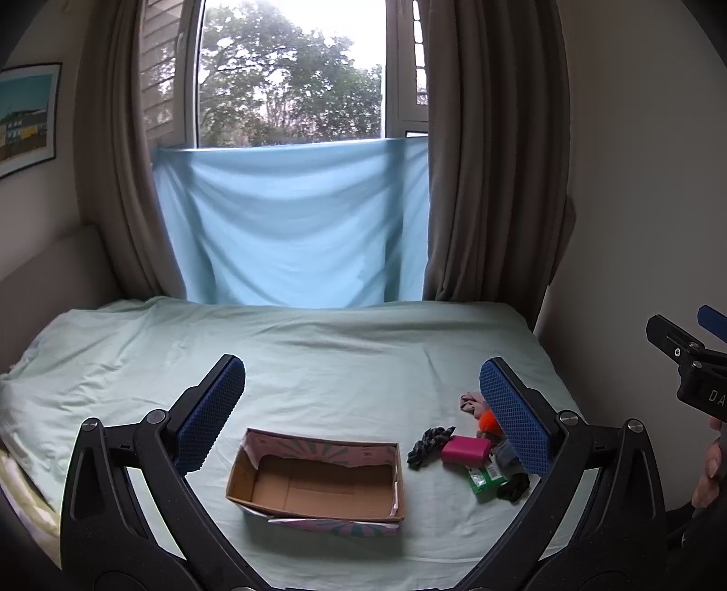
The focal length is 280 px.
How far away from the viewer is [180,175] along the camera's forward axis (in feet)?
3.300

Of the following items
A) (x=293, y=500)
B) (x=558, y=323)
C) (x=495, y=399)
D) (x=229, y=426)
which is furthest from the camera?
(x=558, y=323)

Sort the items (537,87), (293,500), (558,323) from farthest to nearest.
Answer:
(558,323)
(537,87)
(293,500)

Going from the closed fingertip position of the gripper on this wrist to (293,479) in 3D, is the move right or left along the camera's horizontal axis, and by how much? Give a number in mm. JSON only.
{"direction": "left", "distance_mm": 146}

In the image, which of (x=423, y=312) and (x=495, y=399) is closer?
(x=495, y=399)

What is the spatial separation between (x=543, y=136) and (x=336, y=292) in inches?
42.78

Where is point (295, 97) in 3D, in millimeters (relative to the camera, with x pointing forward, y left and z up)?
(934, 274, 740)

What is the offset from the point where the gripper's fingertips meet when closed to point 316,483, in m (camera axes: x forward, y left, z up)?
(0.331, 0.096, -0.385)

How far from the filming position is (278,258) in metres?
1.176

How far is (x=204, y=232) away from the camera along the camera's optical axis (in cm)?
113.1

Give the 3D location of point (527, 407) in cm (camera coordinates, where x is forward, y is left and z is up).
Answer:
(7.5, -5.5, -4.2)

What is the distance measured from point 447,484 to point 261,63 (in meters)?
1.523

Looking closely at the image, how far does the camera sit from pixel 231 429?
0.565 m

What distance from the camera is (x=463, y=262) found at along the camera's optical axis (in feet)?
3.126

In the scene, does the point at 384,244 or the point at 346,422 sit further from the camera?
the point at 384,244

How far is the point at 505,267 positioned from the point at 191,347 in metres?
1.239

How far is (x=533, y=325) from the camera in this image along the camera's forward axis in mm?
1043

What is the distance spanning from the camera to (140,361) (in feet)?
2.367

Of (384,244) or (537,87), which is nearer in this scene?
(537,87)

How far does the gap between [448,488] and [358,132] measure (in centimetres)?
118.5

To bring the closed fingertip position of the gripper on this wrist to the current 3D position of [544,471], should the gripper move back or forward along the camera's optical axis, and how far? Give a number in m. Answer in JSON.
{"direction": "back", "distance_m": 0.075}

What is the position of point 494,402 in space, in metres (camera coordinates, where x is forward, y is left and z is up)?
(0.098, -0.054, -0.050)

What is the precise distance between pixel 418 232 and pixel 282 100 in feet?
2.610

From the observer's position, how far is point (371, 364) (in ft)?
2.598

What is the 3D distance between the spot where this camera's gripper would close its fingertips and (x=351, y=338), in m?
0.761

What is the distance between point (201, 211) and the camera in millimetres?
1084

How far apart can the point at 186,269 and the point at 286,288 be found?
0.539 meters
